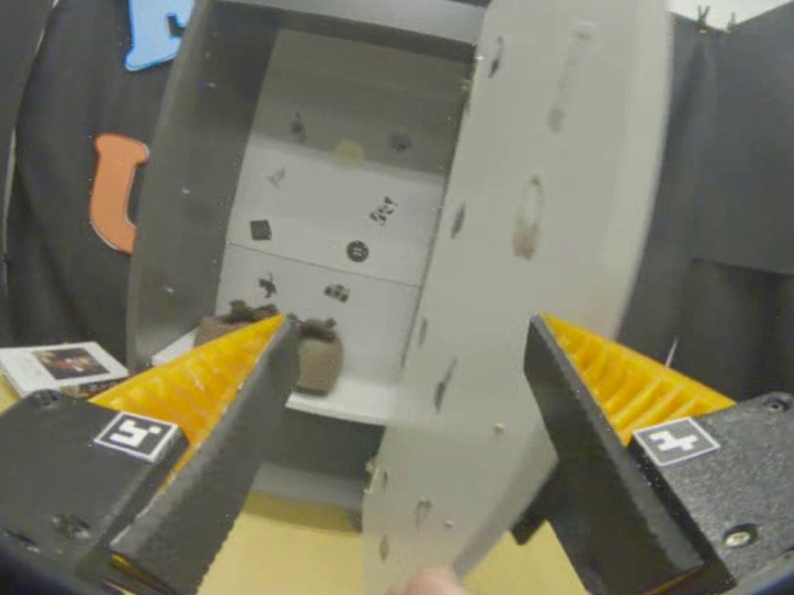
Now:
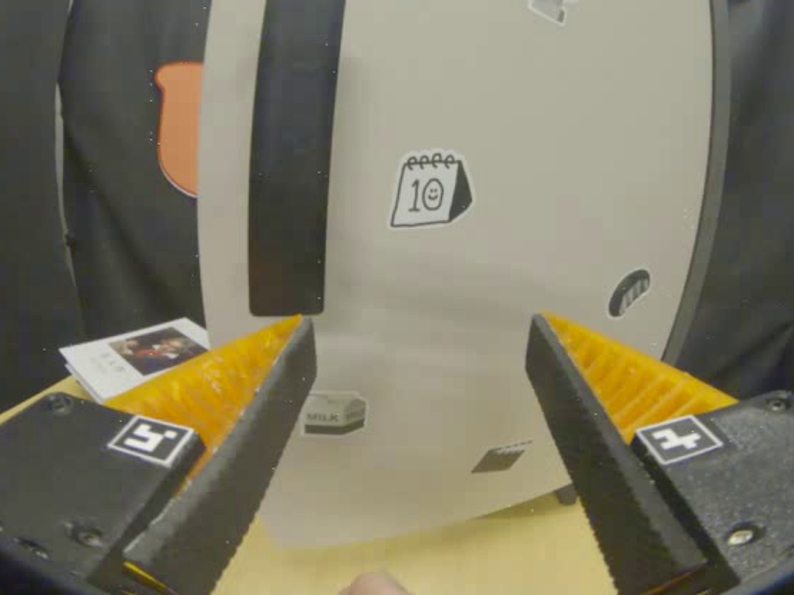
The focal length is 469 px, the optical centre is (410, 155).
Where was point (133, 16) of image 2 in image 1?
[84, 81]
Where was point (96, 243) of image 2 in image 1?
[29, 269]
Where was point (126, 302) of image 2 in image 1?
[50, 320]
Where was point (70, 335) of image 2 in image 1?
[1, 339]
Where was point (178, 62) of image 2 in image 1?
[114, 133]
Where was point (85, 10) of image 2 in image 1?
[46, 65]
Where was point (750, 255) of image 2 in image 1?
hidden
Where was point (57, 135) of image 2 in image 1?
[10, 171]
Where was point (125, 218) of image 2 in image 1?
[55, 253]
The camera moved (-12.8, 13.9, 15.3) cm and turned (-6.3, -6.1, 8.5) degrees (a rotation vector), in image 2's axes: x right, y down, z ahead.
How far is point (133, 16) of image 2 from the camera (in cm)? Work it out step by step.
Same point in image 1: (84, 81)
Lens distortion: too large to triangulate
Depth ≈ 83.3 cm
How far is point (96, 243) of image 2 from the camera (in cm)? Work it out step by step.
Same point in image 1: (29, 269)
Lens distortion: too large to triangulate
Depth ≈ 86.4 cm
